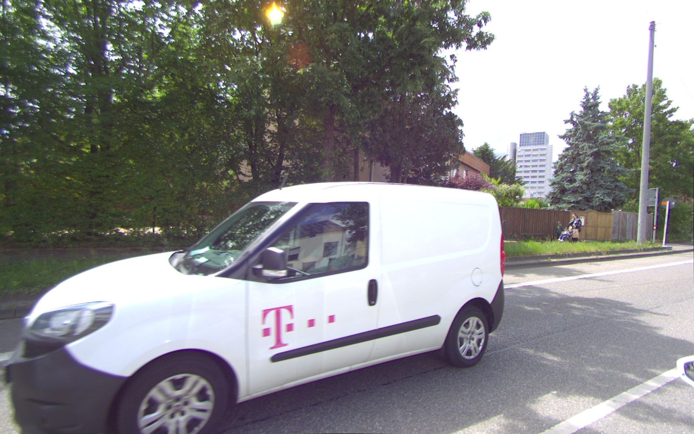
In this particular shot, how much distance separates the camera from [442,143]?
13.3 metres

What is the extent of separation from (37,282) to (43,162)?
500 centimetres

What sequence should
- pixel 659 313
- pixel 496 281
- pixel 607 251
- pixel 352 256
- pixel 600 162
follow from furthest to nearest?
pixel 600 162
pixel 607 251
pixel 659 313
pixel 496 281
pixel 352 256

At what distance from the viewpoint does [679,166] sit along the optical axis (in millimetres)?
26044

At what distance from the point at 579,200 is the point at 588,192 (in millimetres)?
768

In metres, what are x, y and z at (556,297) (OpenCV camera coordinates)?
(3.94, 1.43, 6.79)

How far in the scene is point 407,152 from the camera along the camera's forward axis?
1349cm

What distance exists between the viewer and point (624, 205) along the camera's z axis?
2416 centimetres

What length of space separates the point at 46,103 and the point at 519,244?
1012 cm

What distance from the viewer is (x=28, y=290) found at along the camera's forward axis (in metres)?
5.18

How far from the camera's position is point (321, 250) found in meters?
2.88

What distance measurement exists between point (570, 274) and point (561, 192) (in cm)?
1919

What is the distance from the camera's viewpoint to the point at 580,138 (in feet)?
87.7

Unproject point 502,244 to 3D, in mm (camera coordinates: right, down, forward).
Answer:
(1671, 261, 3889)

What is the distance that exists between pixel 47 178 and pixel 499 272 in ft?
34.8

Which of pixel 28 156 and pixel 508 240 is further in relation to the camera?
pixel 28 156

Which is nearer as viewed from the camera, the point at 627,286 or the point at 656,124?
the point at 627,286

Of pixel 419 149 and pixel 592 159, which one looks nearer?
pixel 419 149

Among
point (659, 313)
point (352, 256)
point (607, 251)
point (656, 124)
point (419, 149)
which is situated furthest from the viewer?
point (656, 124)

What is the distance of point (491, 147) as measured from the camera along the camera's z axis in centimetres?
3953

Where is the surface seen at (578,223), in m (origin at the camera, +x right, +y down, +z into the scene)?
(13.32, 0.24, 20.69)

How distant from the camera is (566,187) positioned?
27.6 meters

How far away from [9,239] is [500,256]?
1111 cm
